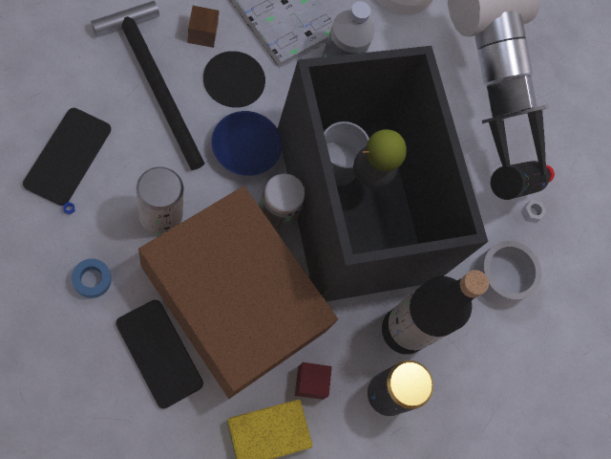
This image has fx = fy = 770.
More than 0.8 meters between the camera and the can seen at (x=159, y=200)?
yes
distance camera the phone seen at (x=159, y=354)
1.12 meters
From this vantage point, how far off is the bottle seen at (x=350, y=32)?
1.20 meters
Depth reading at the box seen at (x=236, y=290)?
1.08 meters
Is the spot at (x=396, y=12) in excess of 0.91 meters from the lens?
yes
Report the depth value at the spot at (x=501, y=201).
1.30 meters
Is the spot at (x=336, y=92) more than 0.48 meters from where the picture was taken?
yes
